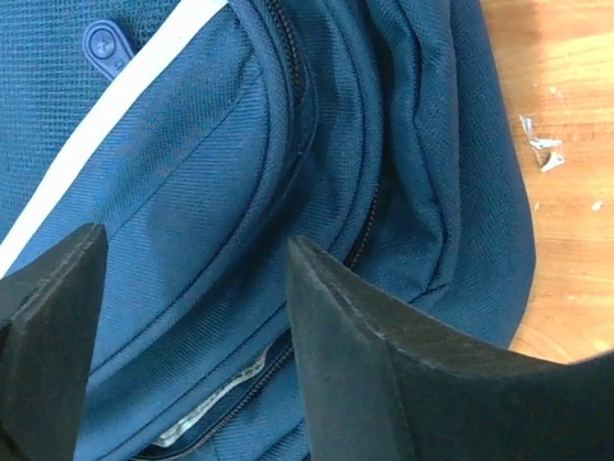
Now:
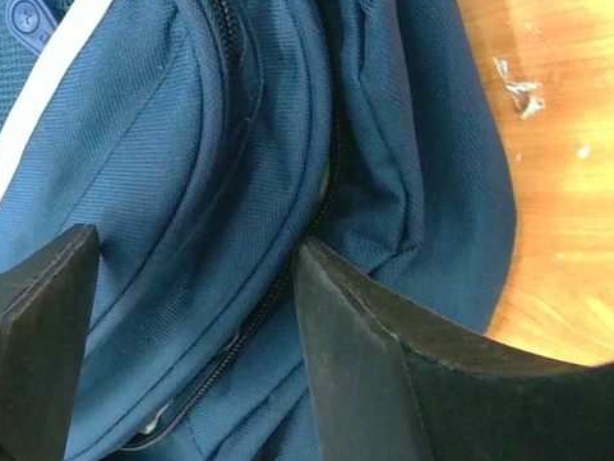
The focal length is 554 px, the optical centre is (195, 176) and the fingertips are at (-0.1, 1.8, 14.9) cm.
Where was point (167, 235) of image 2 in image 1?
[221, 254]
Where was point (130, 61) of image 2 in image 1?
[202, 93]
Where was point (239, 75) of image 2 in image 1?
[299, 113]
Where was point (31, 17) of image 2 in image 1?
[108, 44]
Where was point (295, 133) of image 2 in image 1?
[347, 169]
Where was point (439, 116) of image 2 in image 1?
[473, 164]
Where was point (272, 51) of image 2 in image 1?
[329, 94]
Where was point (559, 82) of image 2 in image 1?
[578, 141]
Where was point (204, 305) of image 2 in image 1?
[241, 324]
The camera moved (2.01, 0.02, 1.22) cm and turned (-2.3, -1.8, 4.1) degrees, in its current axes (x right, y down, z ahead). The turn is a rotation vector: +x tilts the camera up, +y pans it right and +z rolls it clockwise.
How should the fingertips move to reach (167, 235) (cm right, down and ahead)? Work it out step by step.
Match in image 1: (221, 254)
Lens distortion: small
Corrected for the turn = (221, 254) rotated by (2.3, 1.8, -4.1) degrees = (243, 229)
Shift in x = 243 - 167 = 76 px
Pixels from centre = 243 - 195 = 48 px
Depth = (focal length * move right - pixels from centre * move ahead) / shift = (554 * 2.01 - 48 * 1.22) / 76 = (1113.54 - 58.56) / 76 = 1054.98 / 76 = 13.9 cm
Right of the camera = (x - centre x) * depth / focal length = (167 - 195) * 13.9 / 554 = -0.7 cm
Down from the camera = (y - centre y) * depth / focal length = (235 - 176) * 13.9 / 554 = 1.5 cm
Offset = (right, down, depth) - fingertips = (-0.7, 1.5, 13.9) - (-0.1, 1.8, 14.9) = (-0.6, -0.3, -1.0) cm
Between the fingers? maybe
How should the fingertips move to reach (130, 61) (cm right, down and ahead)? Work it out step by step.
Match in image 1: (202, 93)
Lens distortion: small
Corrected for the turn = (202, 93) rotated by (2.3, 1.8, -4.1) degrees = (213, 69)
Shift in x = 213 - 130 = 83 px
Pixels from centre = 213 - 195 = 18 px
Depth = (focal length * move right - pixels from centre * move ahead) / shift = (554 * 2.01 - 18 * 1.22) / 83 = (1113.54 - 21.96) / 83 = 1091.58 / 83 = 13.2 cm
Right of the camera = (x - centre x) * depth / focal length = (130 - 195) * 13.2 / 554 = -1.5 cm
Down from the camera = (y - centre y) * depth / focal length = (61 - 176) * 13.2 / 554 = -2.7 cm
Offset = (right, down, depth) - fingertips = (-1.5, -2.7, 13.2) - (-0.1, 1.8, 14.9) = (-1.4, -4.5, -1.7) cm
Between the fingers? no
